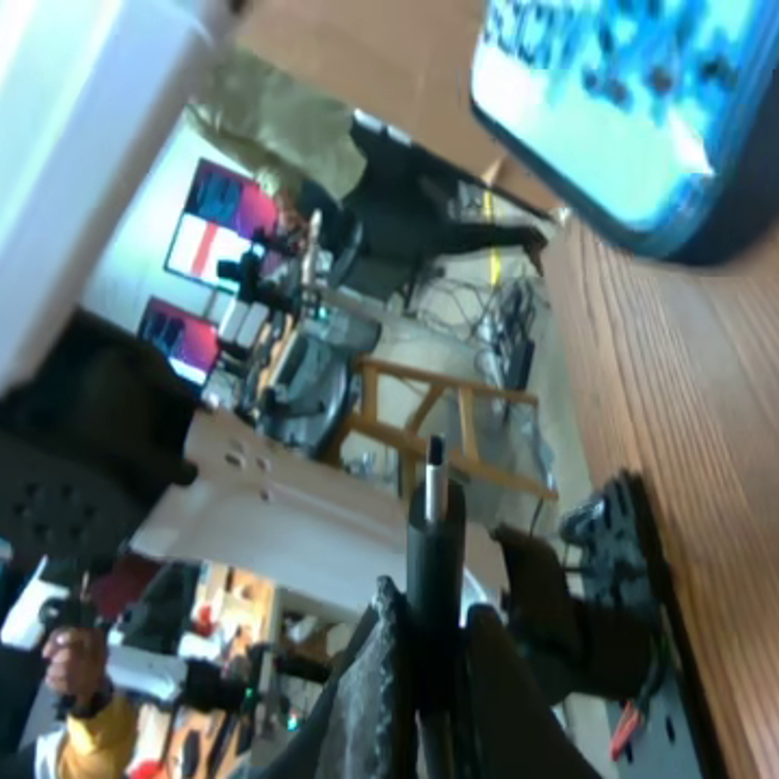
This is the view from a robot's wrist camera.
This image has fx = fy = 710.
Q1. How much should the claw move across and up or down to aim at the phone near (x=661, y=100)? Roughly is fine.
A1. Right 2 cm, up 7 cm.

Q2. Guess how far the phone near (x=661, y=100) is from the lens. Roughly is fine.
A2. 5 cm.

